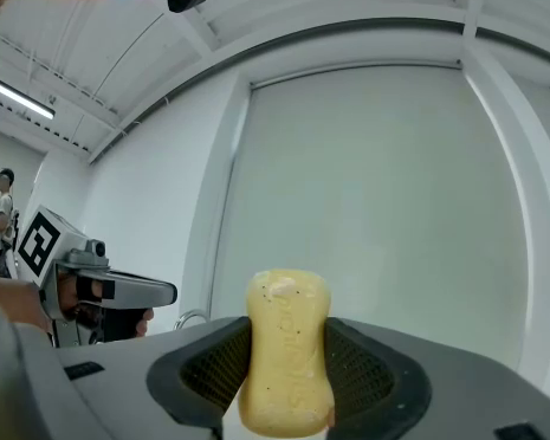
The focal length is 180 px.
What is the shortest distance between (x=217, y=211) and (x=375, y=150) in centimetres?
85.8

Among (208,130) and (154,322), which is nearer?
(154,322)

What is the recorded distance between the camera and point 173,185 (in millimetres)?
1002

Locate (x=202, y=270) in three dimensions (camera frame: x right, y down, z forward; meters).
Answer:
(-0.369, 0.250, 0.858)

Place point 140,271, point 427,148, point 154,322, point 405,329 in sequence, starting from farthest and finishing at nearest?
point 140,271 → point 154,322 → point 427,148 → point 405,329

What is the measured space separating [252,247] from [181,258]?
34.8 cm

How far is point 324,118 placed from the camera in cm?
90.2

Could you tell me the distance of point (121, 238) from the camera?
118.5 centimetres

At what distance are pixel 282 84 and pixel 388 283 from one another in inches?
55.19

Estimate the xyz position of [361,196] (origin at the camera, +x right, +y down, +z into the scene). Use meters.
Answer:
(0.364, -0.102, 0.709)

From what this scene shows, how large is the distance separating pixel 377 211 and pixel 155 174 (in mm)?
1398

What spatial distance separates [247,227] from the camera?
35.47 inches

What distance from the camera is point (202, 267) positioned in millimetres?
859

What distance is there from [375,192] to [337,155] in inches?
10.14

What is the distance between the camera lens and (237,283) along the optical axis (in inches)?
32.97

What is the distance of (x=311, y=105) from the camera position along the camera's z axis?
38.20 inches

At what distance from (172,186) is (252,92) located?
3.026ft

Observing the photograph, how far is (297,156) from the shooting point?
0.90 meters

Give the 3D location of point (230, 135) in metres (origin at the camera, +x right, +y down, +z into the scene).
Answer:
(-0.283, -0.530, 1.067)

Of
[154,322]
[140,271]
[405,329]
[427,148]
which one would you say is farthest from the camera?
[140,271]

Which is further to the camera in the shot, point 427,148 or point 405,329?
point 427,148

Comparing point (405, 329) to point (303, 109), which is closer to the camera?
point (405, 329)

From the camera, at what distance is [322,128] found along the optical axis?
89.1 centimetres
